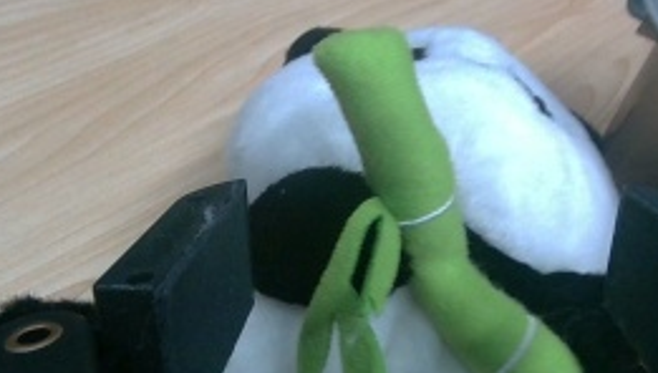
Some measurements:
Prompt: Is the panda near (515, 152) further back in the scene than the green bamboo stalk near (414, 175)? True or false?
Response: True

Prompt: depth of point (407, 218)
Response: Approx. 11.4 cm

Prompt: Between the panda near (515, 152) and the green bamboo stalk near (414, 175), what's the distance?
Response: Approx. 5.1 cm

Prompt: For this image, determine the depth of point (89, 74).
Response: Approx. 29.4 cm

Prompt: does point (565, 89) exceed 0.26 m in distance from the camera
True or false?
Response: True

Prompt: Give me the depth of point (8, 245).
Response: Approx. 23.3 cm

